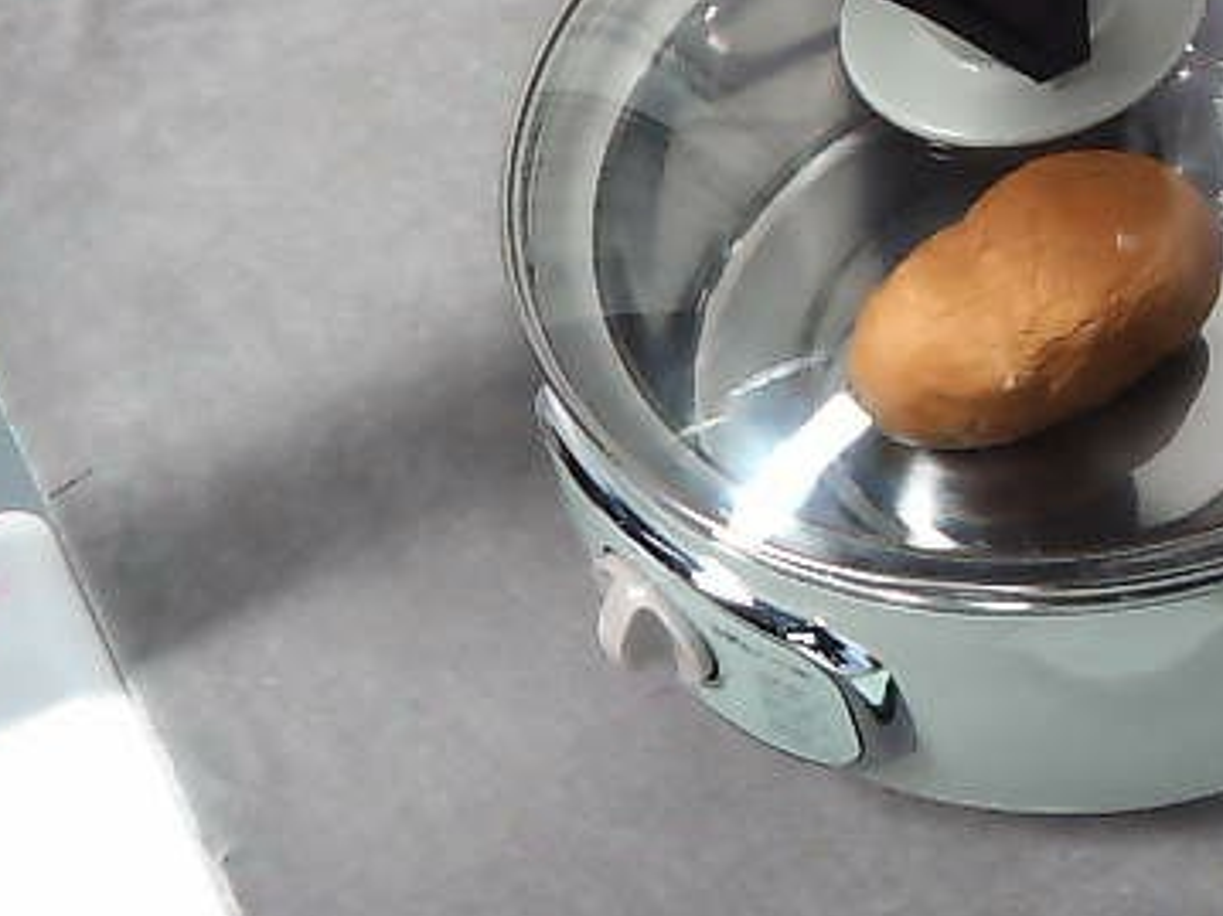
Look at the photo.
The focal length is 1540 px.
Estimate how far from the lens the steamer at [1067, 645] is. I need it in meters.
0.299 m.
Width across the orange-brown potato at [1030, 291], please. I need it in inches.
2.3 in.
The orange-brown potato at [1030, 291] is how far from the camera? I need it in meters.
0.361 m.
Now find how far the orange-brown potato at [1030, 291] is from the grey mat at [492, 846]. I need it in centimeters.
21.3 cm.
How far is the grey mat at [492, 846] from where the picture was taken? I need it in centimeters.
44.9 cm.
